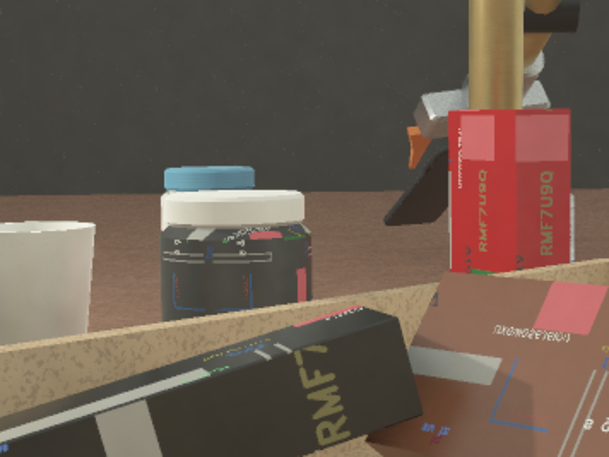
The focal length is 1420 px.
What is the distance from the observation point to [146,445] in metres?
0.471

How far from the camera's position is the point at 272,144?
2943 mm

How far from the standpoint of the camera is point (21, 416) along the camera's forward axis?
494mm

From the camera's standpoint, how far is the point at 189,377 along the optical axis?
48.3cm

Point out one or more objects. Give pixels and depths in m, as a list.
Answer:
- phone [423, 194]: 1.587 m
- box [151, 439]: 0.472 m
- cup [28, 278]: 0.787 m

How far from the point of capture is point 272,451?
48.2 cm

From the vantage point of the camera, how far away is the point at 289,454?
1.588 ft

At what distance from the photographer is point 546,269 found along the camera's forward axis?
78.2cm

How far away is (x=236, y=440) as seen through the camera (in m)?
0.479
